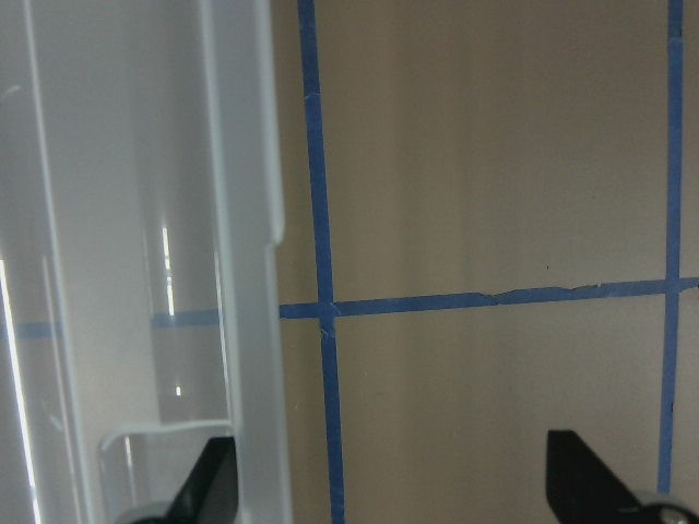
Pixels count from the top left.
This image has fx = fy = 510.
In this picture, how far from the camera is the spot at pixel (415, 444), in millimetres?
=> Roughly 352 millimetres.
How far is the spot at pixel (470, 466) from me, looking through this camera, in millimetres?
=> It's about 358 millimetres away.
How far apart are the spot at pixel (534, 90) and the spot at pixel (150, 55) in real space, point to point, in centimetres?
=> Approximately 23.8 centimetres.
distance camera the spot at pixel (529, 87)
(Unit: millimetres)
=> Maybe 323 millimetres.
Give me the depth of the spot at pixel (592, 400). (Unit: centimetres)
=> Depth: 35.7 centimetres.
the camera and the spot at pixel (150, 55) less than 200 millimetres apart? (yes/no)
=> No.
